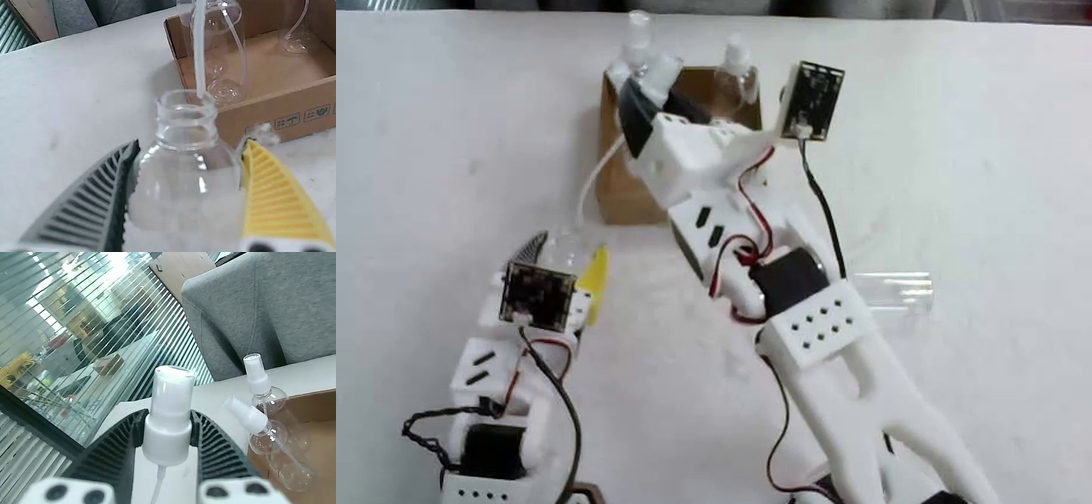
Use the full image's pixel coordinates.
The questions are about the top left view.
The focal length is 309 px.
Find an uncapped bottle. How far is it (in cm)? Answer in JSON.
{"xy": [183, 191], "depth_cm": 11.5}
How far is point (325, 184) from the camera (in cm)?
21.0
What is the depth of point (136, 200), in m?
0.116
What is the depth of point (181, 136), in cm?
12.1
